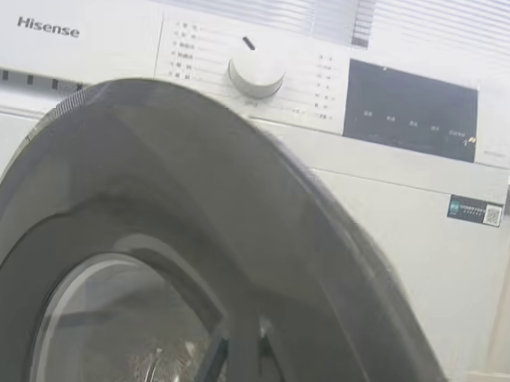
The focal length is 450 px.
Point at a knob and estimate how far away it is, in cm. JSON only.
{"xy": [255, 64], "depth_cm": 41.3}
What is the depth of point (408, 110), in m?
0.455
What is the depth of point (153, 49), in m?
0.412
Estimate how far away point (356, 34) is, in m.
1.237
